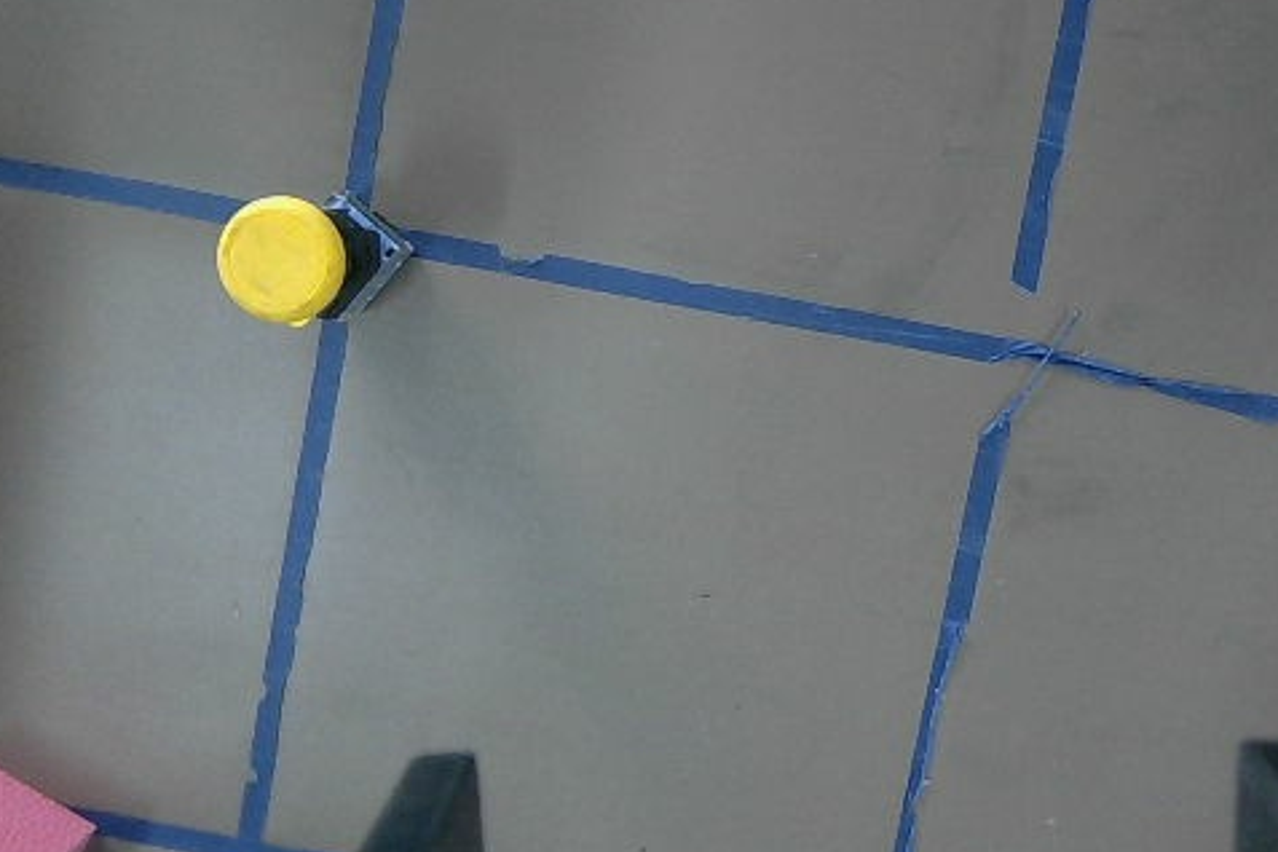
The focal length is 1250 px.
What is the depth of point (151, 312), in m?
0.452
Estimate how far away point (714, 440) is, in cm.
45.2
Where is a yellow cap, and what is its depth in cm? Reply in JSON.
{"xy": [279, 250], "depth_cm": 37.5}
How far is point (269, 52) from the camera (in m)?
0.447
